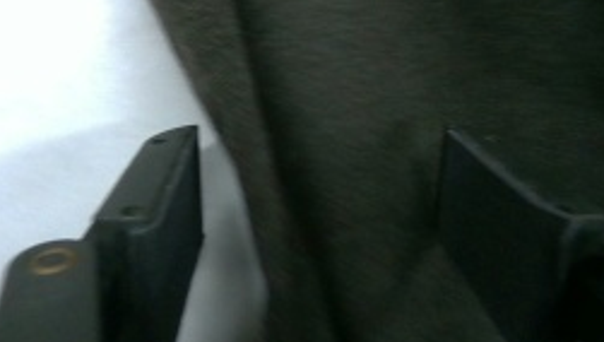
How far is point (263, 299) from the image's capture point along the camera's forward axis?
4.28 inches

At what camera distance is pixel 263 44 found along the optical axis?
0.117 metres

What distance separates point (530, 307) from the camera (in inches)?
3.03

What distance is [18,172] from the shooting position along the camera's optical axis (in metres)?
0.113

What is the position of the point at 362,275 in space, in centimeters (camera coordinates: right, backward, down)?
(1.3, -11.3, 2.2)

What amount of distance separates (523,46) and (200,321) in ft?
0.345

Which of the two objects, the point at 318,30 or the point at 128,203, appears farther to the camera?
the point at 318,30

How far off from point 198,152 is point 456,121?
6.6 centimetres

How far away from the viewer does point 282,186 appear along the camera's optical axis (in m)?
0.117

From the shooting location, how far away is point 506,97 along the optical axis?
0.136m

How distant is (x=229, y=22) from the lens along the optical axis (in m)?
0.113

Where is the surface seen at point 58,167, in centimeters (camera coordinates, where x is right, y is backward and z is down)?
(-5.4, -11.4, -0.1)

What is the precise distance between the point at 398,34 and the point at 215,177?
0.057m

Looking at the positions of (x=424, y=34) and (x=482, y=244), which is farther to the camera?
(x=424, y=34)

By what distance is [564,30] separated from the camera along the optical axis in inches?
5.31

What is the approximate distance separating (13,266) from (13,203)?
0.055m

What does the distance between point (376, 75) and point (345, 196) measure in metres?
0.029

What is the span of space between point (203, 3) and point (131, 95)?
0.028 metres

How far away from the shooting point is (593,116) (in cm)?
13.8

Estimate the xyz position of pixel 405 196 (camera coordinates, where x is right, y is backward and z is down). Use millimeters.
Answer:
(23, -117, 5)
